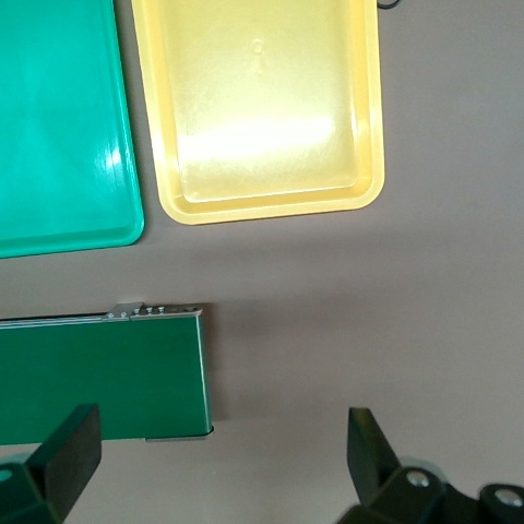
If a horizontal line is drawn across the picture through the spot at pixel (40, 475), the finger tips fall above it.
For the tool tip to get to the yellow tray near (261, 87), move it 2.1 centimeters to the right, 22.8 centimeters up and 36.4 centimeters forward.
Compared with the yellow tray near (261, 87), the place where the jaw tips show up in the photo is lower.
